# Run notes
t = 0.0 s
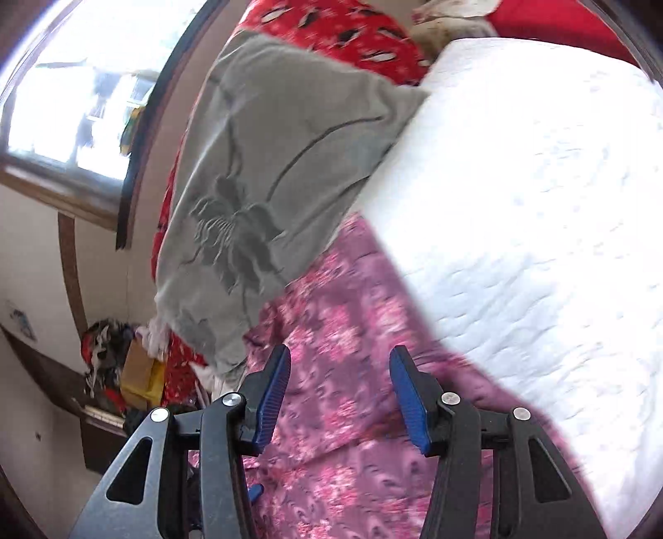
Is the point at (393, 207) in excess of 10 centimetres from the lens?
yes
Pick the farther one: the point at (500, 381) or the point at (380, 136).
the point at (380, 136)
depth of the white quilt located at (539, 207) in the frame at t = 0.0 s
approx. 11.6 centimetres
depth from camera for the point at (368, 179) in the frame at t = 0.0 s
approx. 29.5 centimetres
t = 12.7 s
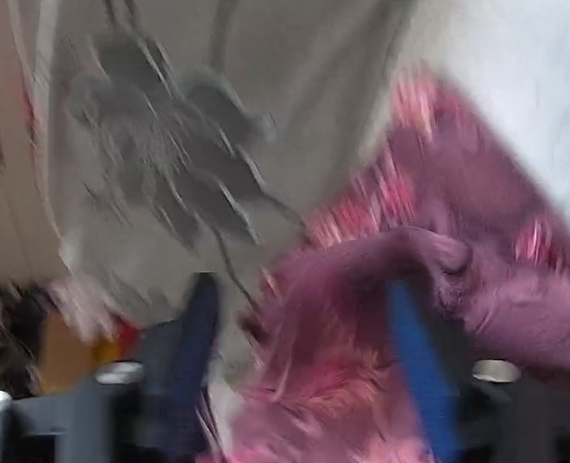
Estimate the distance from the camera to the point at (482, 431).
approx. 6.8 centimetres
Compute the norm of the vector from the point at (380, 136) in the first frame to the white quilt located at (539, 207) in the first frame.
approx. 20.4 centimetres
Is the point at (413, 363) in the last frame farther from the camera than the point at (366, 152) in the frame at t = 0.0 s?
no
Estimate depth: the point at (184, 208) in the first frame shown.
approx. 32.5 centimetres
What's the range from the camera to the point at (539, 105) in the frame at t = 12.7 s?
approx. 13.5 centimetres
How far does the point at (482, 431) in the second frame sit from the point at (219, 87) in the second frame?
approx. 24.2 centimetres
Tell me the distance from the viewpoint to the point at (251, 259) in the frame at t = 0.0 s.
approx. 34.8 centimetres
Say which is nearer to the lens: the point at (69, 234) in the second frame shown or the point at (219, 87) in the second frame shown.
the point at (219, 87) in the second frame shown
